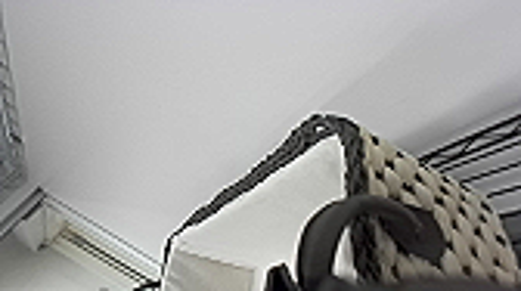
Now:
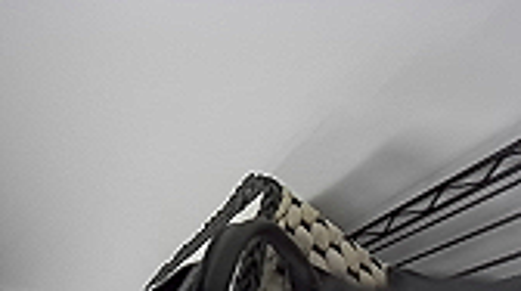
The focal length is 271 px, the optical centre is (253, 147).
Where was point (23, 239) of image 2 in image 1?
[105, 163]
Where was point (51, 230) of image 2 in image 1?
[133, 155]
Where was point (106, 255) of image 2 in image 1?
[185, 177]
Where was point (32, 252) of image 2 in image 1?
[112, 174]
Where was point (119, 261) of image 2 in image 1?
[196, 183]
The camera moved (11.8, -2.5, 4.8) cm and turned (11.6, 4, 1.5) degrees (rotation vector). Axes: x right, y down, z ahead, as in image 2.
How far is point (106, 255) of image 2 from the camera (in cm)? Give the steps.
Same point in image 1: (185, 177)
Lens distortion: small
Without the rotation = (185, 177) rotated by (-11.6, -4, -1.5) degrees = (162, 238)
Disparity in x = 162 − 106 = 56 px
Pixels from centre = 162 − 253 = -91 px
Depth = (focal length × move right − pixels from centre × move ahead) ÷ disparity = (271 × 11.8 − (-91) × 4.8) ÷ 56 = (3197.8 − (-436.8)) ÷ 56 = 3634.6 ÷ 56 = 64.9 cm
